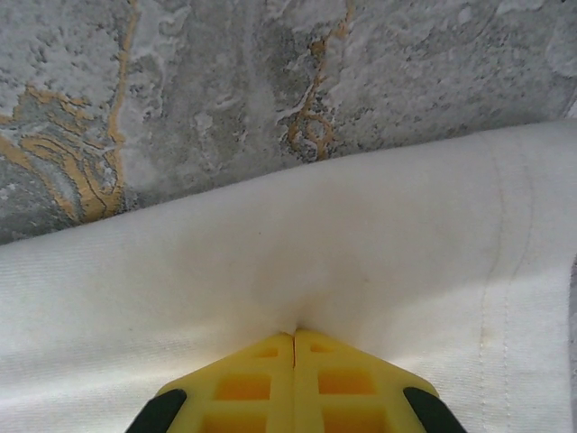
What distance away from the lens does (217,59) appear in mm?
69

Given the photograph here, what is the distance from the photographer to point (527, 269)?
84 millimetres

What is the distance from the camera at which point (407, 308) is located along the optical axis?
84 mm

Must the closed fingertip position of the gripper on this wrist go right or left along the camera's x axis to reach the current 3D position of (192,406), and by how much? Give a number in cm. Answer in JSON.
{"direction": "left", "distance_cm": 1.8}

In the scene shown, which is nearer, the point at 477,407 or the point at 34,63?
the point at 34,63

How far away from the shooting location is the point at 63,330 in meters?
0.075

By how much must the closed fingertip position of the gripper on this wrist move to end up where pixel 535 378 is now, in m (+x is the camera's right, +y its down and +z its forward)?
(0.065, 0.008, 0.000)

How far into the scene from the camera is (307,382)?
6.6cm

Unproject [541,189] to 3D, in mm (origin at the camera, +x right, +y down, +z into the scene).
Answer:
(55, -6, 77)

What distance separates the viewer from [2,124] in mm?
69

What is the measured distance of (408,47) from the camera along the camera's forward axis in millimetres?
71

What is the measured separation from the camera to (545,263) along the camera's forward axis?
0.084 m

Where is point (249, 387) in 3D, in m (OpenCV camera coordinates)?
(-0.008, 0.035, 0.073)

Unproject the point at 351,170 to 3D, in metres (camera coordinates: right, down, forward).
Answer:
(0.013, -0.010, 0.074)

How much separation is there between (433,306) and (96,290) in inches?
3.01

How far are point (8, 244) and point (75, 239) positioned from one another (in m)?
0.015

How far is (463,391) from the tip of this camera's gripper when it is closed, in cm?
4.7

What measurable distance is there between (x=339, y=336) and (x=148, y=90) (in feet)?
0.228

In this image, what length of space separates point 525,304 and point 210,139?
0.283 feet

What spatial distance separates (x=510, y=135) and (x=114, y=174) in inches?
3.39

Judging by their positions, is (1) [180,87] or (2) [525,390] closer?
(1) [180,87]

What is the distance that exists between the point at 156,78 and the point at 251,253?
0.040m

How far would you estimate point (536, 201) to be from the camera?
0.255 feet
